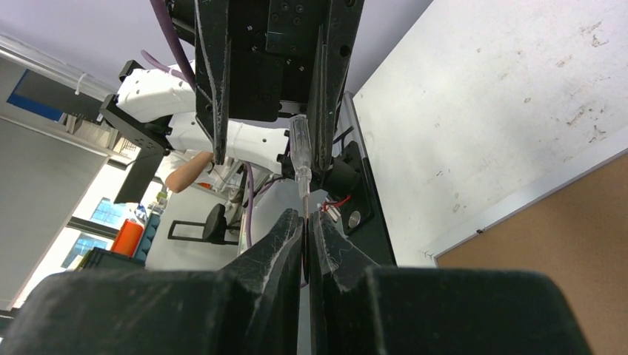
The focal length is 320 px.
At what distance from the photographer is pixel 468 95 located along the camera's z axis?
1.445ft

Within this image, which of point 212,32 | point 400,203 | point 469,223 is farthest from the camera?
point 400,203

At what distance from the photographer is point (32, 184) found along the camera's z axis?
2351 millimetres

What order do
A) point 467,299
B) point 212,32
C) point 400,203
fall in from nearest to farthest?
point 467,299 < point 212,32 < point 400,203

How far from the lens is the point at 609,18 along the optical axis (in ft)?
1.04

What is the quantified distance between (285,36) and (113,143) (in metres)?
2.99

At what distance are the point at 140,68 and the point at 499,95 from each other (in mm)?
500

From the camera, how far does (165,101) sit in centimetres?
43.0

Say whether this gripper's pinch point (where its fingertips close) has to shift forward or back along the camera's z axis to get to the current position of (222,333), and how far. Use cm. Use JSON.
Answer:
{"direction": "back", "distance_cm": 11.1}

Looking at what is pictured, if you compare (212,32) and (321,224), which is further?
(212,32)

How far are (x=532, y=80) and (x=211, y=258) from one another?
8.480 feet

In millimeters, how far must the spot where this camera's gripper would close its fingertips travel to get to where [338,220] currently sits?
452

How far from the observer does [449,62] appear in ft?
1.65

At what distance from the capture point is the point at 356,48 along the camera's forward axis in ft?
2.38

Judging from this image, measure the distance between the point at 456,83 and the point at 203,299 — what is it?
51.5 centimetres

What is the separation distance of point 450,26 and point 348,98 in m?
0.28

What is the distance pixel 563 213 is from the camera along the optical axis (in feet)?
0.88

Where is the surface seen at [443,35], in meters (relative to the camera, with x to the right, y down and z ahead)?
(0.226, -0.243, 0.545)

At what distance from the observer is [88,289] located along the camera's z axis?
3.1 centimetres

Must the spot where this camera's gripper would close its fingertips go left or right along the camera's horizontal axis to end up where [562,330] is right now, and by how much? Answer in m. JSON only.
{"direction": "right", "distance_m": 0.026}

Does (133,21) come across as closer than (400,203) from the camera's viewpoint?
No

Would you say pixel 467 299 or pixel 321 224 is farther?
pixel 321 224

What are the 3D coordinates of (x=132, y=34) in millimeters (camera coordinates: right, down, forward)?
(-371, -295, 657)

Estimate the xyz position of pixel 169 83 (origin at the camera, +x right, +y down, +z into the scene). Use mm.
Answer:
(-181, -119, 409)

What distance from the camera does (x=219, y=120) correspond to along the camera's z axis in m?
0.18

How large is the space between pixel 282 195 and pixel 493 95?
60.3cm

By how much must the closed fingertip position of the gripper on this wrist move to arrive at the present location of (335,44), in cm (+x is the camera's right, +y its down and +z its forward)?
(1.9, -10.3, 5.7)
